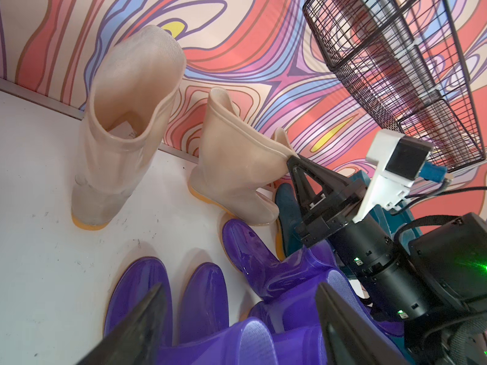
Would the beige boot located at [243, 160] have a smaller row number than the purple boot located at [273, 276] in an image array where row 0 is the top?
yes
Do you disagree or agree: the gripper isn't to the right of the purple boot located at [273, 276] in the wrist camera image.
agree
